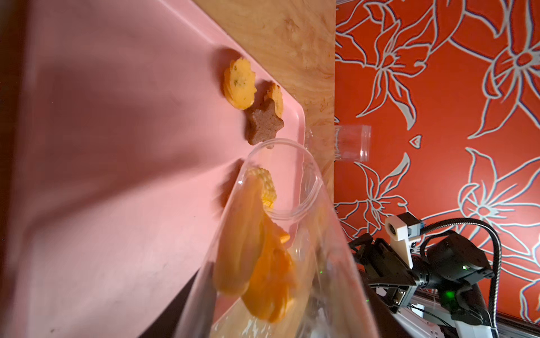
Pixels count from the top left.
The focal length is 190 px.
<question>Which one is less deep in the scene, the surface at (x=284, y=29) or the surface at (x=211, y=179)? Use a full sentence.</question>
<answer>In the depth comparison of the surface at (x=284, y=29) and the surface at (x=211, y=179), the closer one is the surface at (x=211, y=179).</answer>
<question>Which one is less deep in the scene, the surface at (x=49, y=238) or the surface at (x=315, y=12)? Use a full sentence.</question>
<answer>In the depth comparison of the surface at (x=49, y=238) and the surface at (x=315, y=12), the closer one is the surface at (x=49, y=238).</answer>
<question>Which one is less deep in the scene, the surface at (x=93, y=262) or the surface at (x=481, y=38)? Use a full sentence.</question>
<answer>In the depth comparison of the surface at (x=93, y=262) and the surface at (x=481, y=38), the closer one is the surface at (x=93, y=262).</answer>
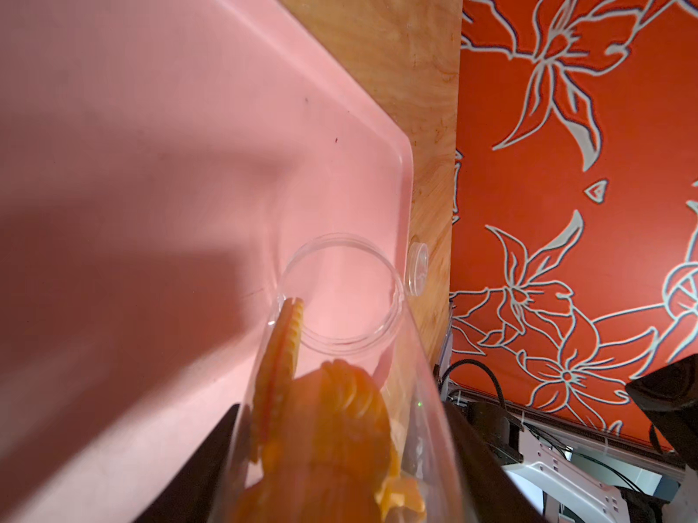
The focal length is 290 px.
<question>Which one is less deep in the scene, the surface at (x=454, y=42) or the surface at (x=112, y=106)? Use a full sentence.</question>
<answer>In the depth comparison of the surface at (x=454, y=42) and the surface at (x=112, y=106), the closer one is the surface at (x=112, y=106).</answer>
<question>Which one is less deep in the scene, the surface at (x=125, y=470) or the surface at (x=4, y=38)? Use a full sentence.</question>
<answer>In the depth comparison of the surface at (x=125, y=470) and the surface at (x=4, y=38), the closer one is the surface at (x=4, y=38).</answer>
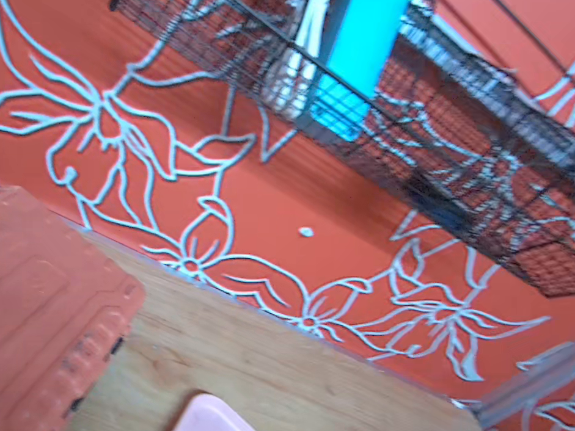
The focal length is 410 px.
<question>Which one is less deep in the scene, the surface at (x=309, y=400) or the surface at (x=189, y=376)? Use a full sentence.</question>
<answer>In the depth comparison of the surface at (x=309, y=400) and the surface at (x=189, y=376), the closer one is the surface at (x=189, y=376).</answer>
<question>Which one is less deep in the scene, the surface at (x=442, y=260) or the surface at (x=201, y=182)? Use a full sentence.</question>
<answer>In the depth comparison of the surface at (x=442, y=260) and the surface at (x=201, y=182), the closer one is the surface at (x=201, y=182).</answer>
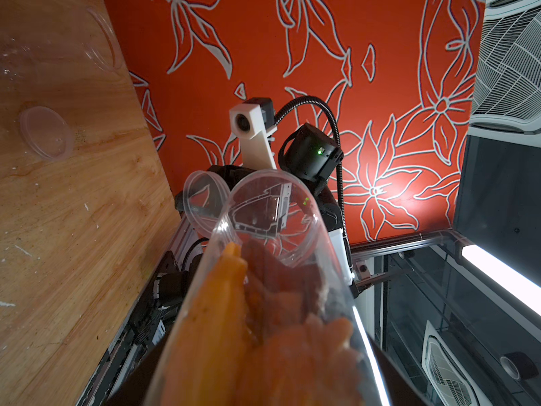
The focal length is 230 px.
<question>Which one is less deep in the scene, the surface at (x=502, y=42) or the surface at (x=229, y=24)? Use a full sentence.</question>
<answer>In the depth comparison of the surface at (x=502, y=42) and the surface at (x=229, y=24), the closer one is the surface at (x=229, y=24).</answer>
<question>Which one is less deep in the scene, the surface at (x=503, y=279) or the surface at (x=494, y=84)? Use a full sentence.</question>
<answer>In the depth comparison of the surface at (x=503, y=279) and the surface at (x=494, y=84), the closer one is the surface at (x=503, y=279).</answer>
